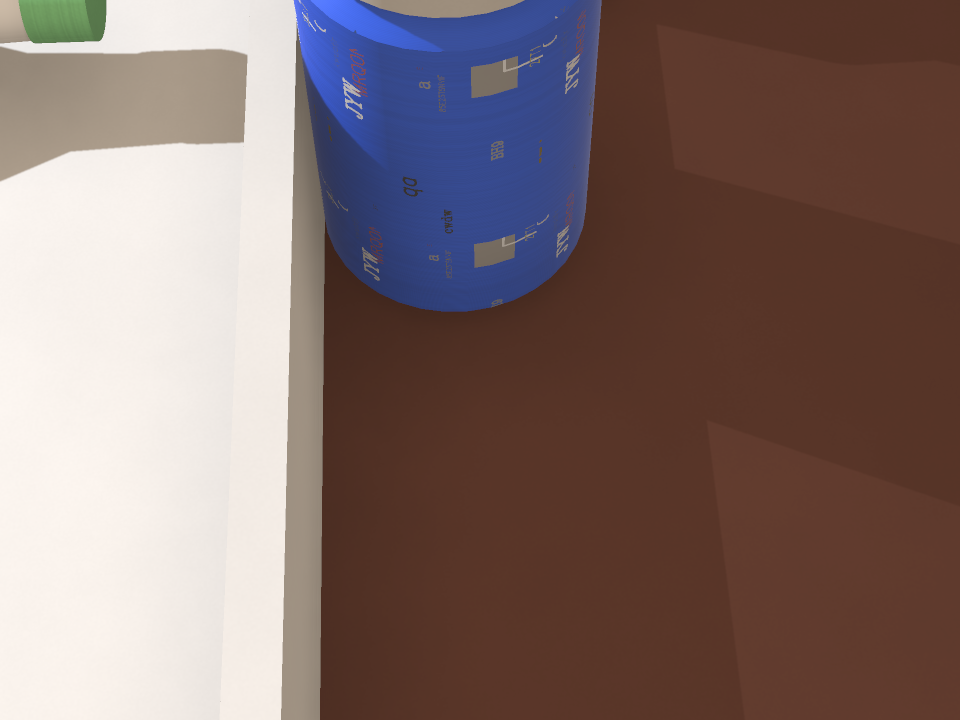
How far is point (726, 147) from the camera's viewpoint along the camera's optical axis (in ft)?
1.510

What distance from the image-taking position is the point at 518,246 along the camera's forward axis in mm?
409

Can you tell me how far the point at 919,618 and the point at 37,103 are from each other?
27.0 cm

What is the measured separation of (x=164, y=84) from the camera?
1.541ft

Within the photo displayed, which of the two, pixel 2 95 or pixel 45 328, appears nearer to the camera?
pixel 45 328

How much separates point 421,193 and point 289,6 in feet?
0.173

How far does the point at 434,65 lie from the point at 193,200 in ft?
0.402

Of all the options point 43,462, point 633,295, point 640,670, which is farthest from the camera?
point 633,295

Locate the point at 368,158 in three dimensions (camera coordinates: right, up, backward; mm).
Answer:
(-25, 45, -382)

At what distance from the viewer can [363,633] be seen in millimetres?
387

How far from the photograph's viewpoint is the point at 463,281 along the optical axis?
0.414m

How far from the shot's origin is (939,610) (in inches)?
15.30

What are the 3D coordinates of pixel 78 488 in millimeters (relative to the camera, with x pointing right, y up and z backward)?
(-96, -31, -404)

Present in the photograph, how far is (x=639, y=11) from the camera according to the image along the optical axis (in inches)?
19.16

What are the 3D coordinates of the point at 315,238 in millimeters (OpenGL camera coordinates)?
(-40, 30, -415)

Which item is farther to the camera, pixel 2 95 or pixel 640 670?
pixel 2 95

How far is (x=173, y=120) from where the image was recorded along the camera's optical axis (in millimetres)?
463

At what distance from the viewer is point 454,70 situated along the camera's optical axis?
0.349 metres

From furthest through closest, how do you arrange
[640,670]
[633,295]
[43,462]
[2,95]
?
[2,95] → [633,295] → [43,462] → [640,670]

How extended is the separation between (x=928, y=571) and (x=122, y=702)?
0.187 metres

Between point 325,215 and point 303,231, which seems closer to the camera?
point 303,231

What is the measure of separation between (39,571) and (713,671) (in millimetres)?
157

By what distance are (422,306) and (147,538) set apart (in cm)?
8.9
